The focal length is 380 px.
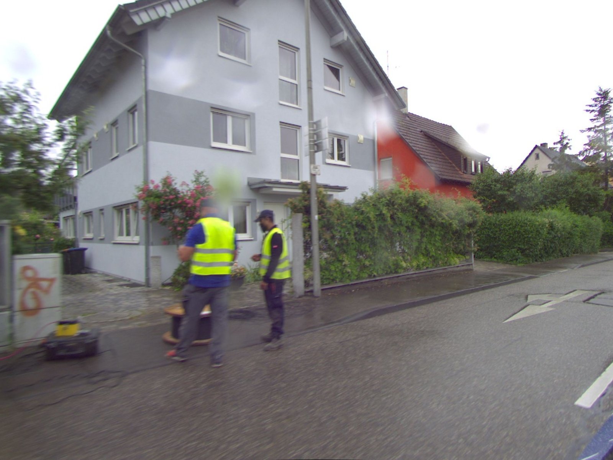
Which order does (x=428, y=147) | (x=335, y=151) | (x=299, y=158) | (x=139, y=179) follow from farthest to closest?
(x=428, y=147) → (x=335, y=151) → (x=299, y=158) → (x=139, y=179)

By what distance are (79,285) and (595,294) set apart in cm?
1354

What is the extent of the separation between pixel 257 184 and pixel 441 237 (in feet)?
19.9

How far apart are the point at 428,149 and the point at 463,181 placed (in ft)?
9.07

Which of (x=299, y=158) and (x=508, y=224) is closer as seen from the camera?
(x=299, y=158)

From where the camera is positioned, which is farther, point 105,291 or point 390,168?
point 390,168

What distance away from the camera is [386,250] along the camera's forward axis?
32.3 ft

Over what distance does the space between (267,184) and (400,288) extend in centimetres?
523

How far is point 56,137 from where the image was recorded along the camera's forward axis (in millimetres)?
4885

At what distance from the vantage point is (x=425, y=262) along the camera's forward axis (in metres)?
11.2

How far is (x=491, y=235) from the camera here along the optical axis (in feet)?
57.4

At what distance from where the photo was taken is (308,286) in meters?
8.27

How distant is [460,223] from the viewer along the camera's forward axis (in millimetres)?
11795

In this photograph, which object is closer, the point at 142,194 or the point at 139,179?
the point at 142,194

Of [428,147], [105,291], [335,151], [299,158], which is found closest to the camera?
[105,291]

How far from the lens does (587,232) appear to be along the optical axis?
2087 centimetres

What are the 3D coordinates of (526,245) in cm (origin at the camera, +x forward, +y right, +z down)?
(1553, 917, 62)

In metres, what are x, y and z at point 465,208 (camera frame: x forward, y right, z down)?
(11.98, 5.09, -0.65)

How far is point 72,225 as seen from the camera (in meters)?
20.1

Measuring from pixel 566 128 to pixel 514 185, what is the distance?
25.6 meters

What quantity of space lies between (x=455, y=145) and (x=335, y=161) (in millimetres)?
10964

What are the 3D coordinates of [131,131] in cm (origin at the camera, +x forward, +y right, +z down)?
(1237, -560, -305)

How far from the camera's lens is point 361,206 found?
9.16 m
